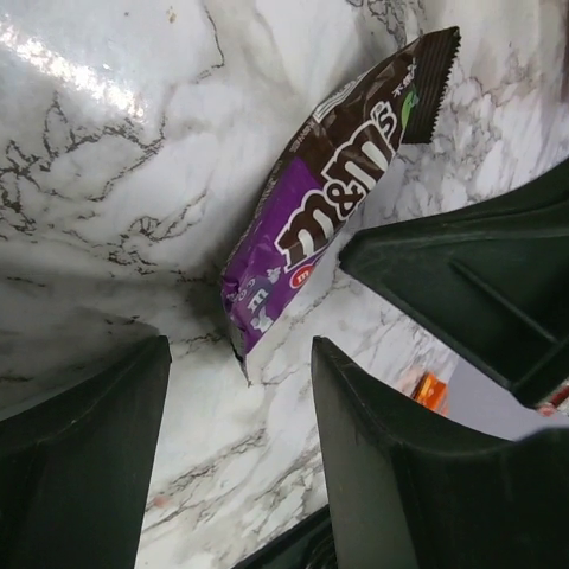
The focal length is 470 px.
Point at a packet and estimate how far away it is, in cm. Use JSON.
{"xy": [339, 154], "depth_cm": 16.2}
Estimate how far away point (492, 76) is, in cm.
28.2
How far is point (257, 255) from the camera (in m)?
0.144
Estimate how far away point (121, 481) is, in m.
0.099
